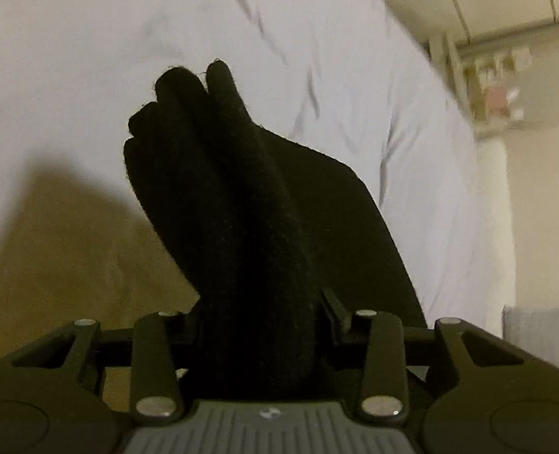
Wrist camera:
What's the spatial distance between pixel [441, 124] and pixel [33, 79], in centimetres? about 120.1 centimetres
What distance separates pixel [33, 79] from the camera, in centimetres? about 25.6 centimetres
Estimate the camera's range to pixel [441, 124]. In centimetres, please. about 116.7 centimetres
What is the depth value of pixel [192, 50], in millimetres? about 420 millimetres
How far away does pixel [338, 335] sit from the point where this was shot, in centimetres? about 10.1 centimetres
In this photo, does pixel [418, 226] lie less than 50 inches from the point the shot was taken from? yes
